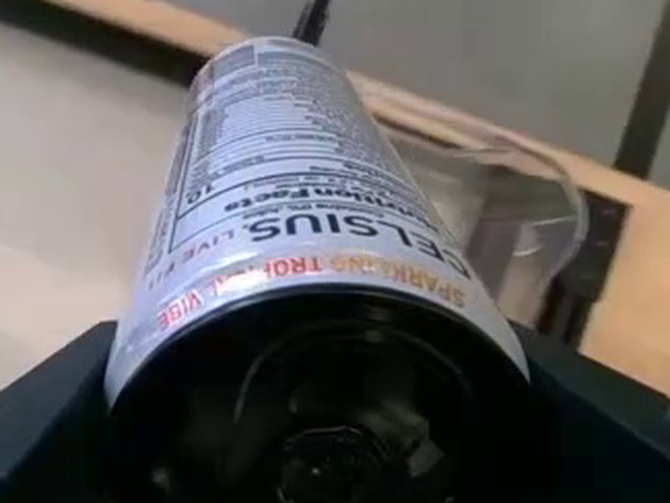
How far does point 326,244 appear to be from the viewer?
8.3 cm

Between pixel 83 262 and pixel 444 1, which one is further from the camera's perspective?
pixel 444 1

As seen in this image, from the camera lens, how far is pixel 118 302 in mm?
384

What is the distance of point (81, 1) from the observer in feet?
1.208

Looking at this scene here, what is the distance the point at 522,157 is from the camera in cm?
41.3

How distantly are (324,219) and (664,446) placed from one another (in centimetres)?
4.5

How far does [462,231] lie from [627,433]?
35.4cm

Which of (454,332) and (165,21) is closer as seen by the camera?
(454,332)

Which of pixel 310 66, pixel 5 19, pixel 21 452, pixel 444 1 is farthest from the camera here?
pixel 444 1

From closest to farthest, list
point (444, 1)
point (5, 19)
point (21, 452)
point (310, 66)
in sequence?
point (21, 452) → point (310, 66) → point (5, 19) → point (444, 1)

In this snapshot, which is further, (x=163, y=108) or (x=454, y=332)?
(x=163, y=108)

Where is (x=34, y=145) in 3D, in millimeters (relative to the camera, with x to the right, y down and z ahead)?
(-179, -63, 374)

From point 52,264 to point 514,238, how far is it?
0.894 ft

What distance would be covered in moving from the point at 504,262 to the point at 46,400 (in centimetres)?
35.9

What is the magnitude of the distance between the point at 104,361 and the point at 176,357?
0.58 inches

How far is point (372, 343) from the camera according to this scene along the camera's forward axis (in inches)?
3.18

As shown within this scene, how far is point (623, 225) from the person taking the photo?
0.417m

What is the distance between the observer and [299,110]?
13.8cm

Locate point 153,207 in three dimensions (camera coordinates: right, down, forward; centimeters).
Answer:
(-10.9, -2.7, 38.8)

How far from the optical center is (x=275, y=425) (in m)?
0.083

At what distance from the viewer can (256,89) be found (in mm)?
157

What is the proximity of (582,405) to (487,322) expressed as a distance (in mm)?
14

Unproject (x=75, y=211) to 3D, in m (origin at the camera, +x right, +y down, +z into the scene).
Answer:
(-0.154, -0.024, 0.379)
